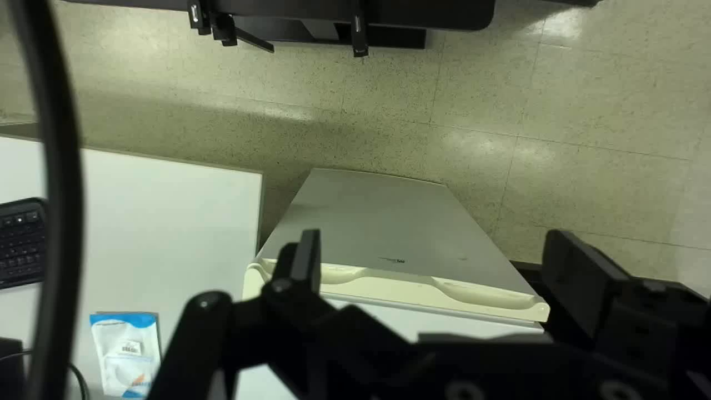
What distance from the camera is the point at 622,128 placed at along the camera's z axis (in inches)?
56.38

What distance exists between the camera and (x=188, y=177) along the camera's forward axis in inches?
31.08

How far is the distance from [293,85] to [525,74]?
2.644 ft

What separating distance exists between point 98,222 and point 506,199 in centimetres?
127.8

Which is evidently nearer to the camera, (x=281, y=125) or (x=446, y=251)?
(x=446, y=251)

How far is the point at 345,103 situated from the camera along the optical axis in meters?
1.452

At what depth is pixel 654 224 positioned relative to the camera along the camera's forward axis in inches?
59.64

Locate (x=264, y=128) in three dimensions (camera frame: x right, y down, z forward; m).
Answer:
(-0.335, -0.269, 1.495)

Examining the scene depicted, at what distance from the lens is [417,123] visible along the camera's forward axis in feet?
4.776

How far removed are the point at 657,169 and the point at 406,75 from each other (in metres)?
0.962

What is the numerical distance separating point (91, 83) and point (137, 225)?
98.0cm

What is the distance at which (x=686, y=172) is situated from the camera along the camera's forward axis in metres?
1.464

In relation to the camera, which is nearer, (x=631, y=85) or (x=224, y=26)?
(x=224, y=26)

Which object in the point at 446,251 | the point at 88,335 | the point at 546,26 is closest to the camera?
the point at 446,251

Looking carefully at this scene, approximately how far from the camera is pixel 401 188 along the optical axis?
132.7cm

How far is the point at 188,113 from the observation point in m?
1.502

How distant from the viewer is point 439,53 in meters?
1.393

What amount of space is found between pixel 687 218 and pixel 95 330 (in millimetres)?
1905

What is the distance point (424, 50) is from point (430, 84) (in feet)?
0.375

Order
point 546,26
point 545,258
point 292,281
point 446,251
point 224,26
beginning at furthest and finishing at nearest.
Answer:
point 546,26 > point 446,251 > point 224,26 > point 545,258 > point 292,281

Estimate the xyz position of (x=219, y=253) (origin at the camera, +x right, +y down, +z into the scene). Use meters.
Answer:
(-0.278, 0.104, 0.828)

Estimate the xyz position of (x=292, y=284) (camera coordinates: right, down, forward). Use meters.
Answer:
(-0.018, 0.023, 0.115)

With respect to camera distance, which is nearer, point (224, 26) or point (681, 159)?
point (224, 26)
